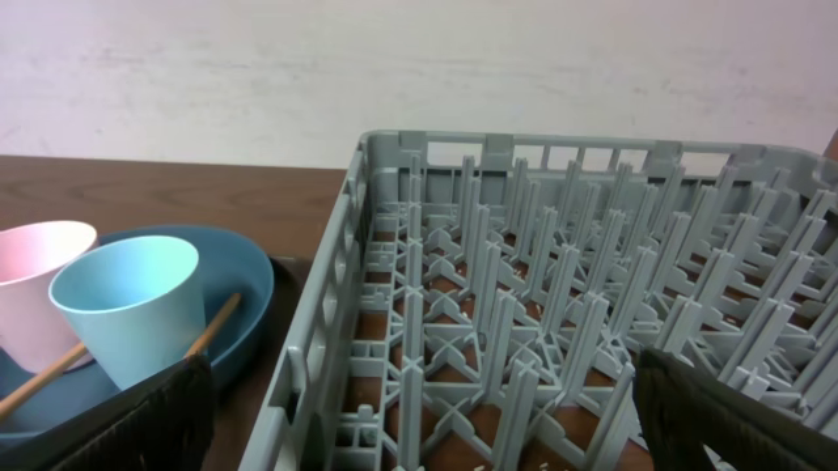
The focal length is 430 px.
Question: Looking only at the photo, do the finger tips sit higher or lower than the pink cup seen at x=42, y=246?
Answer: The finger tips are lower in the photo.

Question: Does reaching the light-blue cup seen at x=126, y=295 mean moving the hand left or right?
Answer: It's left for the light-blue cup seen at x=126, y=295.

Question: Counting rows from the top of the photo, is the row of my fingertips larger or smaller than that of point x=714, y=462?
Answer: The row number is smaller for the fingertips.

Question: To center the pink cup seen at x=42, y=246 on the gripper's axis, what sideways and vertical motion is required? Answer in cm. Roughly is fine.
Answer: The gripper should go 26 centimetres left and 6 centimetres down.

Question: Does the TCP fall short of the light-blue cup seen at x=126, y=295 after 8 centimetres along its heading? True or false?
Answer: true

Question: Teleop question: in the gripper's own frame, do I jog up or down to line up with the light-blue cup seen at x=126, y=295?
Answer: You'd move down.

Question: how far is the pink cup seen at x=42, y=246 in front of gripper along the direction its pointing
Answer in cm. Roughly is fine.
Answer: Something like 19 centimetres.

